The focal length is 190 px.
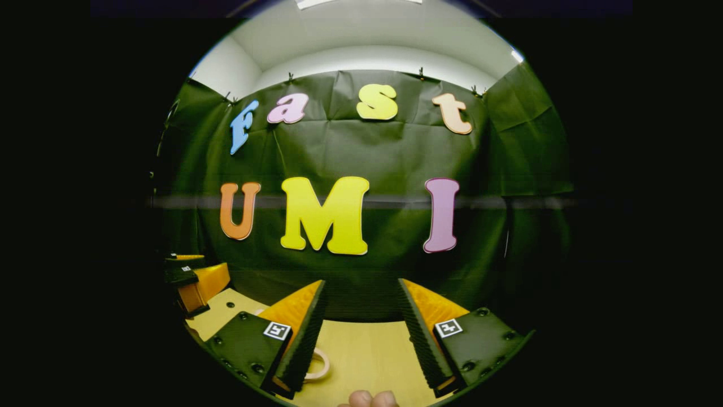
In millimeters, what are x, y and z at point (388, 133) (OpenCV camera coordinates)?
(127, -415, 698)

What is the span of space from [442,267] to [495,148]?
2.532 feet

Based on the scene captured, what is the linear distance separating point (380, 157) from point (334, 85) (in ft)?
1.747

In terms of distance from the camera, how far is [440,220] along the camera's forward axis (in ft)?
2.236

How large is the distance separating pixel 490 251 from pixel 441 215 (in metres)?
0.384

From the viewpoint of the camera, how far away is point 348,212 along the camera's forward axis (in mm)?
705

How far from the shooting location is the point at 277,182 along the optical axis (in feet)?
2.538

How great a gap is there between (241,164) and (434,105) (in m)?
1.037

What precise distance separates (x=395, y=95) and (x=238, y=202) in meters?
0.985

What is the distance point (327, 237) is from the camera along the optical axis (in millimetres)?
726

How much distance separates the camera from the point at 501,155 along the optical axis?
72.2 cm

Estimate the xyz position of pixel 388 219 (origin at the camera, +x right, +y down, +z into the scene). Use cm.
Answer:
(11.6, -0.5, 68.9)

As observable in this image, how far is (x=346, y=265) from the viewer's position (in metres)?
0.723

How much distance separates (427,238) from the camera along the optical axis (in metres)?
0.693

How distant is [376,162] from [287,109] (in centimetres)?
56.1

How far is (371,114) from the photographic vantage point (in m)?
0.697

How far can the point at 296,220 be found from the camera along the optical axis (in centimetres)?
73.7

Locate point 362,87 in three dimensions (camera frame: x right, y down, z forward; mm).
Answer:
(20, -725, 680)
